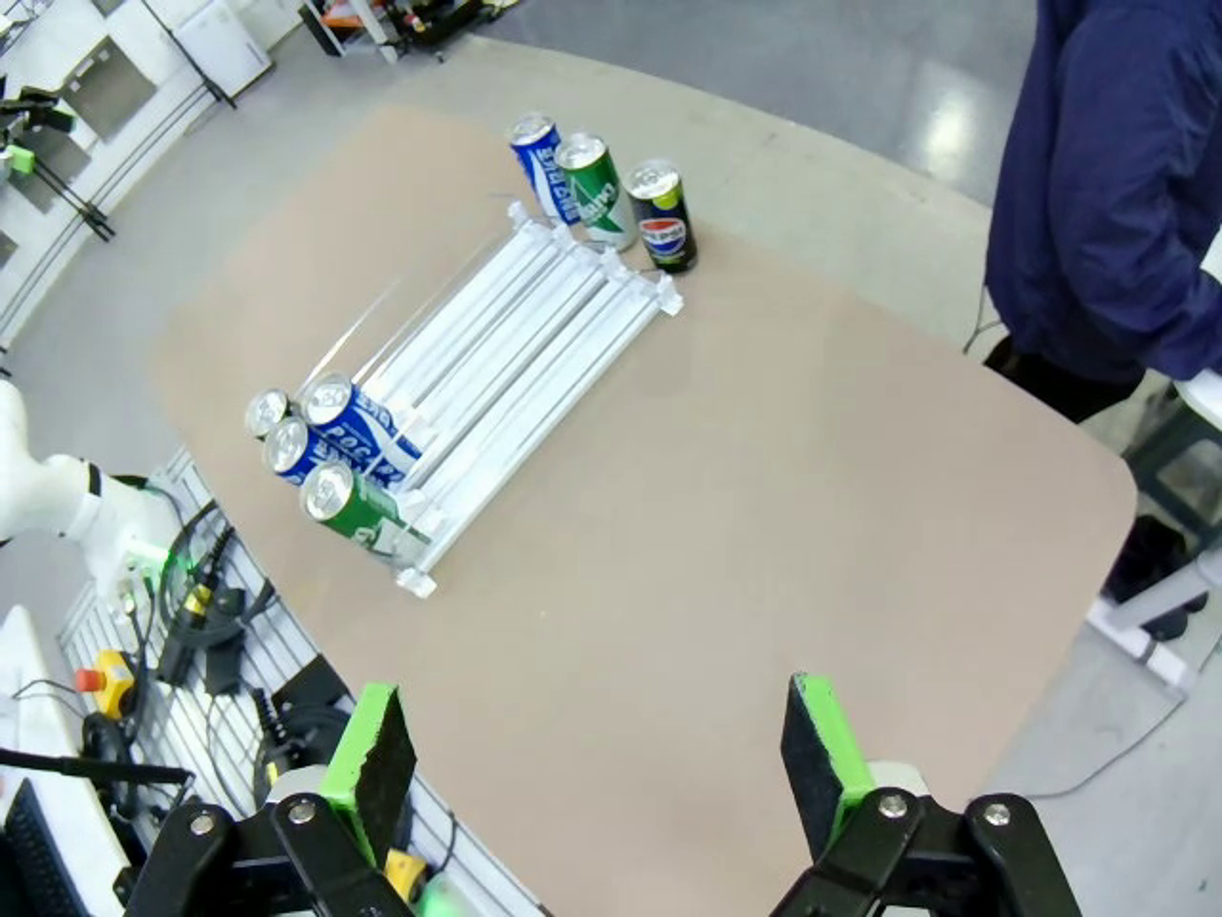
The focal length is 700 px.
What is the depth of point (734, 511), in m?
0.578
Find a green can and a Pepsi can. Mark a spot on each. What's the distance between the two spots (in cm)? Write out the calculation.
Green can: at (350, 505), depth ≈ 52.3 cm
Pepsi can: at (531, 138), depth ≈ 64.6 cm
Gap in the image plane ≈ 38.6 cm
Depth gap = 64.6 − 52.3 = 12.3 cm
Distance = √(gap in the image plane² + depth gap²) = √(38.6² + 12.3²) = 40.5 cm
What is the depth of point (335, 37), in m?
2.729
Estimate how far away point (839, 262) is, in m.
1.682
